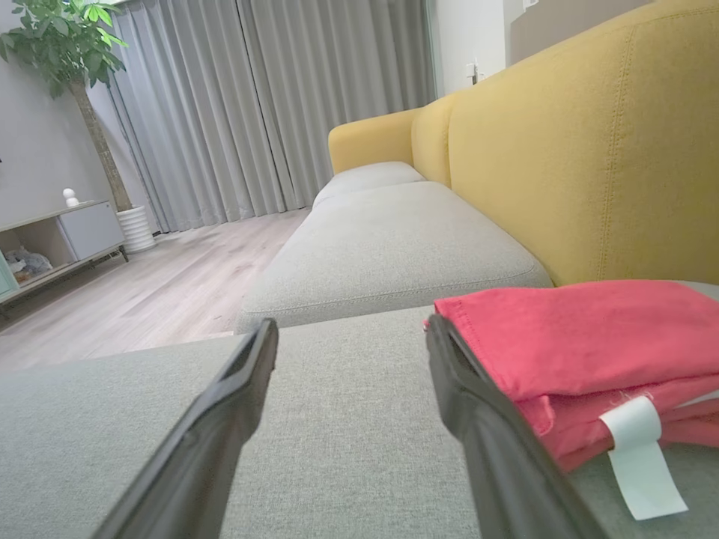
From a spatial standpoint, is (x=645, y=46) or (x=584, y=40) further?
(x=584, y=40)

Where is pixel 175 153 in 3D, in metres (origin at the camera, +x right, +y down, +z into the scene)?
(-1.805, -1.141, 3.633)

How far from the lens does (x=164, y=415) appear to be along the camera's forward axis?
0.31m

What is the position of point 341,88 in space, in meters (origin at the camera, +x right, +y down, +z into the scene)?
(-0.162, -1.618, 3.427)

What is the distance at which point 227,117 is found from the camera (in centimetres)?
351.9

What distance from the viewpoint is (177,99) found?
348.3 cm

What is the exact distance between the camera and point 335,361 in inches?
13.62

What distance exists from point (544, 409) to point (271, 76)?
12.449 ft

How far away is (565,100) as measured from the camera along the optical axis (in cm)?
57.3

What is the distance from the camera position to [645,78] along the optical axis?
1.526ft

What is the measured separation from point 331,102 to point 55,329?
280.6 centimetres

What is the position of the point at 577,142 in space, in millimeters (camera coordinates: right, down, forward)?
(313, -182, 548)

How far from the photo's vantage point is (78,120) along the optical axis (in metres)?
3.04

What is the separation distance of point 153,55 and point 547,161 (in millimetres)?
3912

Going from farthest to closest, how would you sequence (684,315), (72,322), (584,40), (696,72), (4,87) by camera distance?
(4,87) → (72,322) → (584,40) → (696,72) → (684,315)

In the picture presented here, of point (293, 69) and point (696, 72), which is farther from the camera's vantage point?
point (293, 69)

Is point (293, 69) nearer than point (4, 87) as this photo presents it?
No

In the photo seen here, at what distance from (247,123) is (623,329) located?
12.456 ft

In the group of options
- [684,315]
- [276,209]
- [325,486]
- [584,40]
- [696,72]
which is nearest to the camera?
[325,486]

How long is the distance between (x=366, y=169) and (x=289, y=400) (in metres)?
2.23

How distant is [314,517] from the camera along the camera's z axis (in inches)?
7.76

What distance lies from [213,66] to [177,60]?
0.34 m

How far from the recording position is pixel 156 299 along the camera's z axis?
6.061 feet
